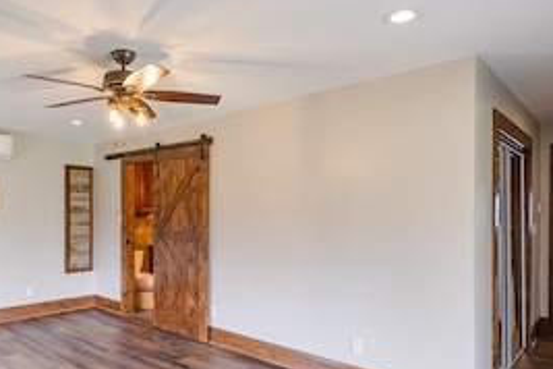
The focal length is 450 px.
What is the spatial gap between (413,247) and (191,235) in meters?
2.35

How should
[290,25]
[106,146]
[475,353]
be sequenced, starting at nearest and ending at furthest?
[290,25] → [475,353] → [106,146]

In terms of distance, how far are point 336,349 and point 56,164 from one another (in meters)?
4.24

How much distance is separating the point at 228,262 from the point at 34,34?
2.79 metres

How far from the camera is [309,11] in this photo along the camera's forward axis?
96.4 inches

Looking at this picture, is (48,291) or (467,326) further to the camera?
(48,291)

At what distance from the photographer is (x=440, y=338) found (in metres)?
3.25

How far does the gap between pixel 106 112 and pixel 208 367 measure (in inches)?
104

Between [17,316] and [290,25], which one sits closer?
[290,25]

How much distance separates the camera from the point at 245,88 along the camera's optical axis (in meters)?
3.74

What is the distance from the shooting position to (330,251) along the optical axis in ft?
12.4

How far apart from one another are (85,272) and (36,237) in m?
0.91

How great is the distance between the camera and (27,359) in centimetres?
364

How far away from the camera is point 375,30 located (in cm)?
275

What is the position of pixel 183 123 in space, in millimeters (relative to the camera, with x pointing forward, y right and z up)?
(4955, -1113, 658)

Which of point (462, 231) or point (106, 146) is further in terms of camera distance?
point (106, 146)

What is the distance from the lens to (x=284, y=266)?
4062 mm

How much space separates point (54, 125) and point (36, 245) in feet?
5.35

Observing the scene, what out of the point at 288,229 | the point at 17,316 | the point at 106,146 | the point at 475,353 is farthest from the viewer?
the point at 106,146

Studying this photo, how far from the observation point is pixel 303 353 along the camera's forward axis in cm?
386

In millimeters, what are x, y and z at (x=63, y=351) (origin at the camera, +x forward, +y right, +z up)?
(3948, -2123, -1644)

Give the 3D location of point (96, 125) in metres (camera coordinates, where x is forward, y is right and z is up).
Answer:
(5.00, -2.17, 0.68)

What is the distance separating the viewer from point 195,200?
4800mm
